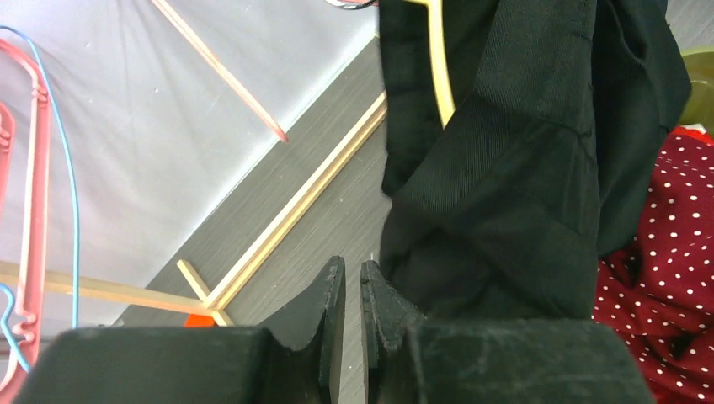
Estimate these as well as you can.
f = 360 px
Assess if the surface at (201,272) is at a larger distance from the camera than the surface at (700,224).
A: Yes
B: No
A: Yes

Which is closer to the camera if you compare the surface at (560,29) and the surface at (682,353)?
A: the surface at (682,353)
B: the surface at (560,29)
B: the surface at (560,29)

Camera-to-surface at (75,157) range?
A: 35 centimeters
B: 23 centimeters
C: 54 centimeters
C: 54 centimeters

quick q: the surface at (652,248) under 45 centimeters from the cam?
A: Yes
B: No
A: Yes

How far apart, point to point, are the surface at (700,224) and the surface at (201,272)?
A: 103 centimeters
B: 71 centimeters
B: 71 centimeters

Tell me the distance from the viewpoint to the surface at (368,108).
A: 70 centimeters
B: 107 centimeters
A: 70 centimeters

